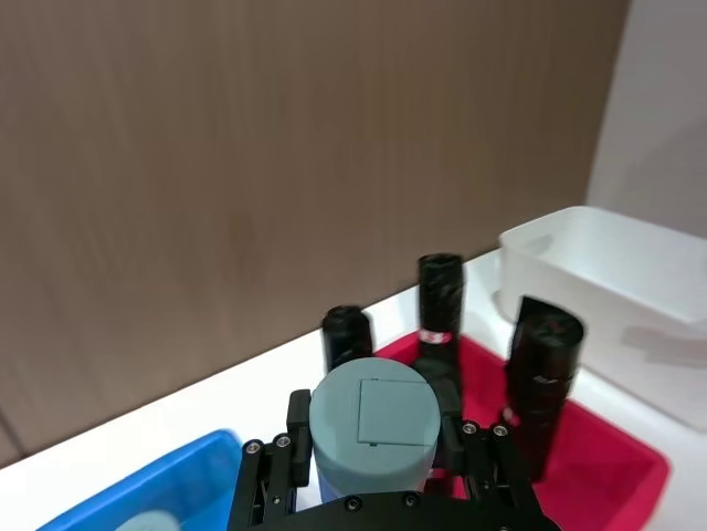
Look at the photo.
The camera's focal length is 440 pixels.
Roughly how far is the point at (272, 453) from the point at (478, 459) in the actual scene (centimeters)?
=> roughly 7.5 cm
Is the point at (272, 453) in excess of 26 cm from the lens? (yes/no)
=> no
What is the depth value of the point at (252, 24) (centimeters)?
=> The depth is 41.8 cm.
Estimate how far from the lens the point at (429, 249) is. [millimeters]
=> 689 mm.
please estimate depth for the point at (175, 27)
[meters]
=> 0.383 m.
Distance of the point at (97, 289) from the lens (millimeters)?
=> It's roughly 425 mm from the lens.
